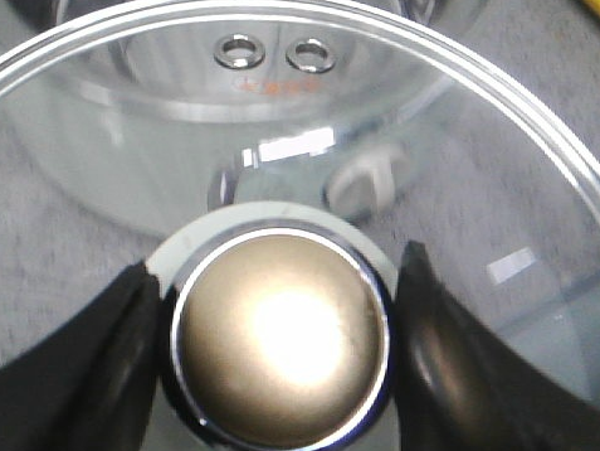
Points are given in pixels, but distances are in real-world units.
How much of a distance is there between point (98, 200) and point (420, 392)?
221 mm

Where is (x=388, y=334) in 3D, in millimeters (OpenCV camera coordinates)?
(15, 19, 111)

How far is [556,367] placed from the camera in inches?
12.44

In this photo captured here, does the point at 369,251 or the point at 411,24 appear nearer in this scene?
the point at 369,251

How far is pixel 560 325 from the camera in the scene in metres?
0.327

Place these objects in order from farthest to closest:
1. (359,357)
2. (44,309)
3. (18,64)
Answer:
(44,309)
(18,64)
(359,357)

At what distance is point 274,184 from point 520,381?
164mm

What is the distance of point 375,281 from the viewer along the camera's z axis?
11.3 cm

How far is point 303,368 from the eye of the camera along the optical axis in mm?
107

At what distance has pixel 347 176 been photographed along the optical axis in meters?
0.242

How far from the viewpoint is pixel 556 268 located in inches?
13.42

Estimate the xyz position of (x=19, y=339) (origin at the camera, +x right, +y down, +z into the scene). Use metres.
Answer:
(-0.136, 0.055, 0.304)

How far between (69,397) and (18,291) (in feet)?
0.869

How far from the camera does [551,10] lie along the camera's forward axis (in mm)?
423

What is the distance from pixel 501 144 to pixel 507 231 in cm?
5.7

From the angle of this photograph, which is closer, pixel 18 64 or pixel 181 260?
pixel 181 260

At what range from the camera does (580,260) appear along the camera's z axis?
1.129 feet
